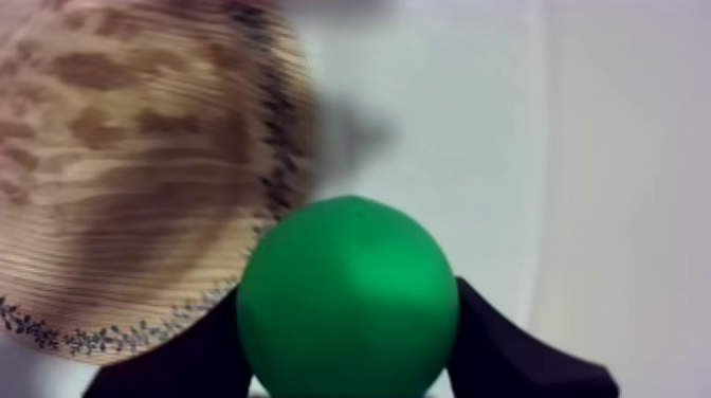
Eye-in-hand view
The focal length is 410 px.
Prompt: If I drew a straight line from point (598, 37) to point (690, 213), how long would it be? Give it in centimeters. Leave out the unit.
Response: 17

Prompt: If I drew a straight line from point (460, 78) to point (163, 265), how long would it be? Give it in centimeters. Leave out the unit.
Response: 26

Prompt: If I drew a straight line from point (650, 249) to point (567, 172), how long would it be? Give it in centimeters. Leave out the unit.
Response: 11

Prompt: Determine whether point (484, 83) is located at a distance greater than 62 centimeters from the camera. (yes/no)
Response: No.

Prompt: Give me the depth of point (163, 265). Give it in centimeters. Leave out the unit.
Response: 25

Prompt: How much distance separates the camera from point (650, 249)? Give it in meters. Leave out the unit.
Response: 0.30

